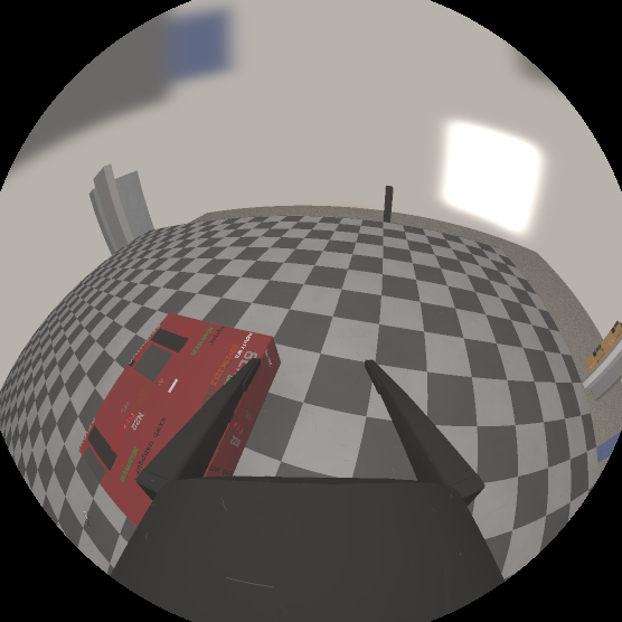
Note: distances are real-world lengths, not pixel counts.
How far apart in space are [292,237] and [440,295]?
299 mm

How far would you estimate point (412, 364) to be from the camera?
0.176 m

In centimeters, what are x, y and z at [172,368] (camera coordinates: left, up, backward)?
(11.3, -4.7, -13.8)

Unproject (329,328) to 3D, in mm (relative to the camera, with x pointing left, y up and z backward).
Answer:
(-19, -18, -217)

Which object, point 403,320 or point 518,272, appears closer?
point 403,320

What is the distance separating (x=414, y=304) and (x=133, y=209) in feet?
7.393

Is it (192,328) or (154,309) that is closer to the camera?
(192,328)

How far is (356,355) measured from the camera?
19.0 centimetres

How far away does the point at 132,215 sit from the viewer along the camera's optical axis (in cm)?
126.8

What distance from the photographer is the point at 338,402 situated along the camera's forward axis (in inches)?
6.14

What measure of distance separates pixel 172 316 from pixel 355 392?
0.643 feet

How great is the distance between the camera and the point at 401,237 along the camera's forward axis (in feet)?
1.288

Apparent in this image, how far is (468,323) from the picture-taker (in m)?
0.205

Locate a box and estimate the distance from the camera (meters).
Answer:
(170, 399), 0.118 meters

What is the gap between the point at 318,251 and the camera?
1.158 ft

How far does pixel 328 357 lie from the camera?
7.48 inches

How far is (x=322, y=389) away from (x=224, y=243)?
397 mm

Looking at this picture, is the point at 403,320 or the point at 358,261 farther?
the point at 358,261
